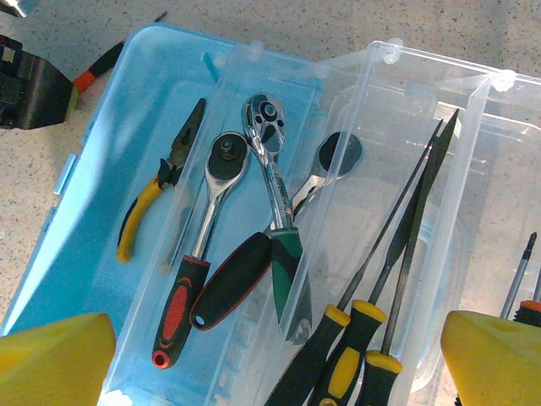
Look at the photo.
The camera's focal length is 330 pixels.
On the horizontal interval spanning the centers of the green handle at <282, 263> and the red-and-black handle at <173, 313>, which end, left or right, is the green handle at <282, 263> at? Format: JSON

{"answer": "right"}

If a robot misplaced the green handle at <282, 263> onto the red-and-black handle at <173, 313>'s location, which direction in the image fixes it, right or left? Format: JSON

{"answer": "right"}

